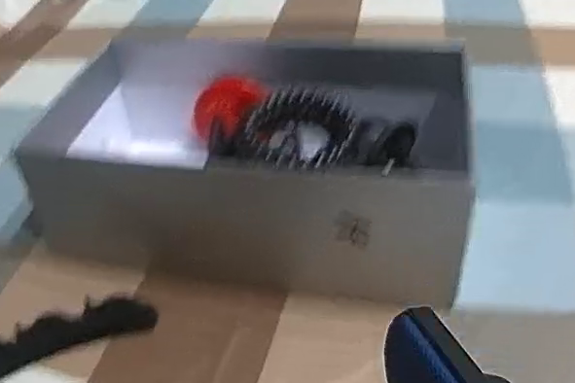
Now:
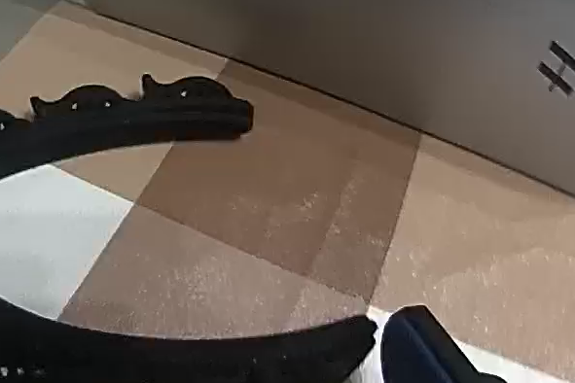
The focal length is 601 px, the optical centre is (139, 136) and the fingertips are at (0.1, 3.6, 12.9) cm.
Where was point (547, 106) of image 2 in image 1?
[361, 257]
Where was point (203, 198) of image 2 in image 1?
[130, 372]
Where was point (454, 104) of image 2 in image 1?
[299, 272]
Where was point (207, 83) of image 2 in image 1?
[124, 299]
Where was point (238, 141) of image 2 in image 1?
[152, 330]
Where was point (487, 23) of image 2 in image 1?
[294, 220]
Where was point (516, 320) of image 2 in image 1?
out of view
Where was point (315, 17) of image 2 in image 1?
[187, 239]
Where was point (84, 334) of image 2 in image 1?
out of view
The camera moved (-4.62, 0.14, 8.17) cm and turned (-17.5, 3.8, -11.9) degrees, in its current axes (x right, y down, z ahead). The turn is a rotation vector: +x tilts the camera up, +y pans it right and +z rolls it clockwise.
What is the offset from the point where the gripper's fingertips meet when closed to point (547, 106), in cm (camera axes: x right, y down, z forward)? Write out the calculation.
Match in image 1: (361, 257)
Lens distortion: too large to triangulate
Estimated depth ≈ 13.2 cm
Right of the camera ≈ 10.8 cm
Down from the camera ≈ -0.8 cm
Offset = (right, down, depth) - fingertips = (10.8, -0.8, 13.2) - (0.1, 3.6, 12.9) = (10.7, -4.4, 0.3) cm
Between the fingers? no
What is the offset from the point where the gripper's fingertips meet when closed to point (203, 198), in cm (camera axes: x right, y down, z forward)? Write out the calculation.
Match in image 1: (130, 372)
Lens distortion: large, but it mostly cancels out here
Corrected for the turn = (130, 372) rotated by (17.5, -3.8, 11.9) degrees = (65, 169)
Parallax in x = 65 - 203 = -138 px
Pixels from centre = 65 - 139 = -74 px
Depth = (focal length × move right - pixels from centre × move ahead) / parallax = (601 × (-4.62) - (-74) × 8.17) / (-138) = (-2776.62 - (-604.58)) / (-138) = -2172.04 / (-138) = 15.7 cm
Right of the camera = (x - centre x) × depth / focal length = (203 - 139) × 15.7 / 601 = 1.7 cm
Down from the camera = (y - centre y) × depth / focal length = (198 - 136) × 15.7 / 601 = 1.6 cm
Offset = (right, down, depth) - fingertips = (1.7, 1.6, 15.7) - (0.1, 3.6, 12.9) = (1.6, -2.0, 2.8) cm
Between the fingers? no
